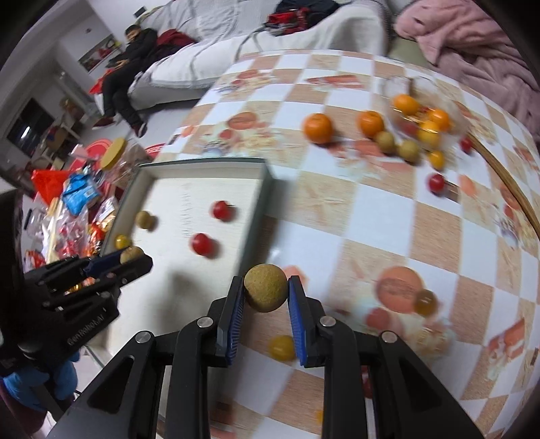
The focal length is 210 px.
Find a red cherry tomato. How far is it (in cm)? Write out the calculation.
Position in the image: (201, 244)
Endpoints: (192, 236), (211, 252)
Apparent span = √((211 - 192)² + (252 - 236)²) = 25 px
Actual span ≈ 2.5 cm
Depth = focal length · actual span / apparent span = 210 · 2.5 / 25 = 21.0 cm
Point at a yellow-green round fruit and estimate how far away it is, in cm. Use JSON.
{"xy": [385, 139], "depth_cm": 18.5}
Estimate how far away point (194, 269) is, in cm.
20.9
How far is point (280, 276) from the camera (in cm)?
10.9
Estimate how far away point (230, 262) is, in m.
0.203
